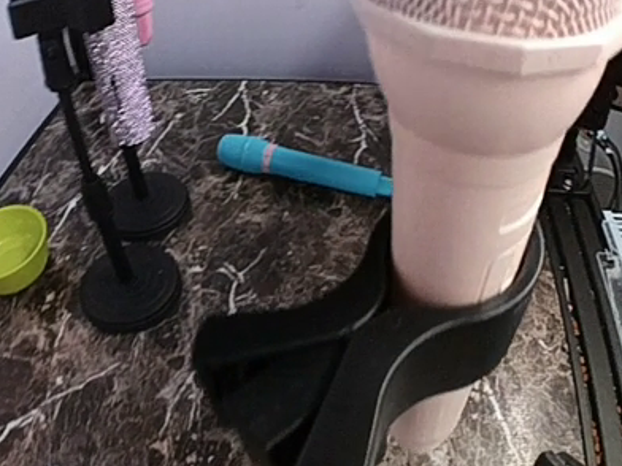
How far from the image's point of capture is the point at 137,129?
1.314ft

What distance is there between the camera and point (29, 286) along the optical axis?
1.799 feet

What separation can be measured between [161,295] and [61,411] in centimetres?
15.1

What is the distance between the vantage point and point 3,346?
0.49 meters

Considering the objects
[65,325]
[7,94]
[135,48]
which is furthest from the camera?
[7,94]

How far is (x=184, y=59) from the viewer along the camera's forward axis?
90.9 cm

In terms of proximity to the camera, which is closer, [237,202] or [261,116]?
[237,202]

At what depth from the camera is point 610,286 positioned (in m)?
0.52

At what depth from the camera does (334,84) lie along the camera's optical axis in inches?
32.26

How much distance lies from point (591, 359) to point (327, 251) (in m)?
0.29

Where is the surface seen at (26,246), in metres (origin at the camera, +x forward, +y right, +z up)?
(0.570, -0.328, -0.018)

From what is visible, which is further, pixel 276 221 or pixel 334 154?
pixel 334 154

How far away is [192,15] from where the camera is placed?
2.767 feet

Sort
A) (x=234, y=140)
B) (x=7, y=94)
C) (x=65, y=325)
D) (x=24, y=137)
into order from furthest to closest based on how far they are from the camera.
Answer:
(x=24, y=137)
(x=7, y=94)
(x=234, y=140)
(x=65, y=325)

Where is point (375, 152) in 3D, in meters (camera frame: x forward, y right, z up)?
(0.695, 0.083, 0.103)

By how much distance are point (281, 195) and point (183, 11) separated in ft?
1.39

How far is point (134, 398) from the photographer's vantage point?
1.497 ft

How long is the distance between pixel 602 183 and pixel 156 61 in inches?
29.68

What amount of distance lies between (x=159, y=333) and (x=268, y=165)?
24.4cm

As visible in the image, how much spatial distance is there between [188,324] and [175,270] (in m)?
0.06

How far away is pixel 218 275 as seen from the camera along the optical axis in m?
0.56

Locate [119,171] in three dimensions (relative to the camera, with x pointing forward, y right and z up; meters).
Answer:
(0.685, -0.252, 0.079)

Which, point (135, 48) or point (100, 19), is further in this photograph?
point (135, 48)
